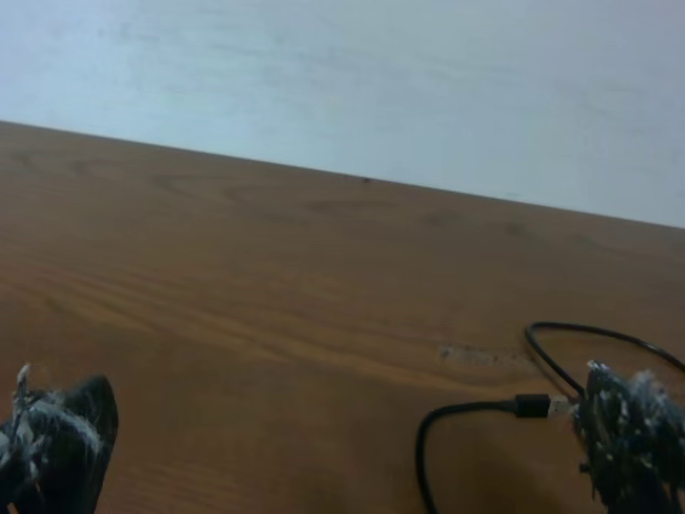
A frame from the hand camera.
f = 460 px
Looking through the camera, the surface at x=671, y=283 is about 0.459 m away.
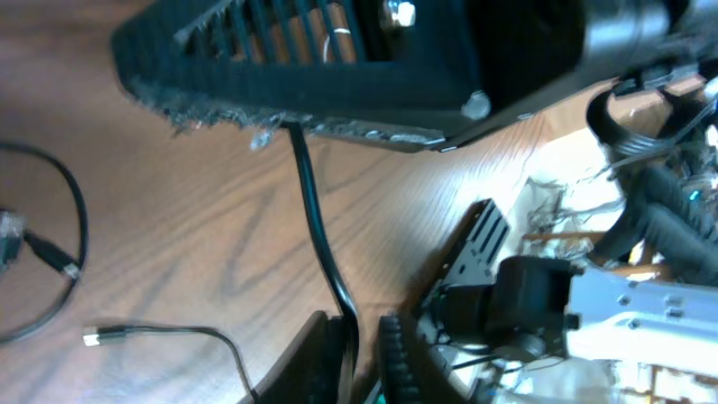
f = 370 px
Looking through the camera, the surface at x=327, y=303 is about 0.361 m away.
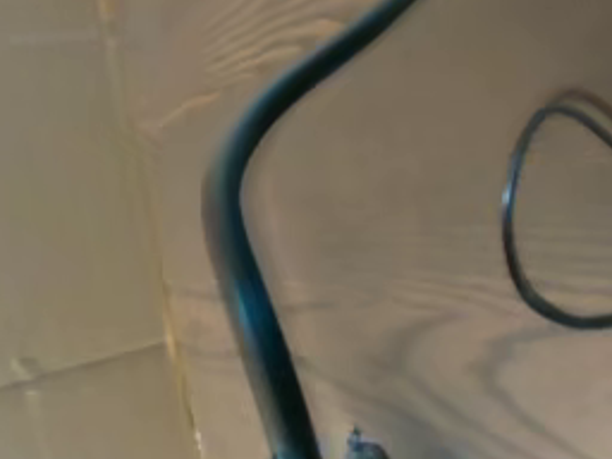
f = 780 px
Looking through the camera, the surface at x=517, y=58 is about 0.362 m away.
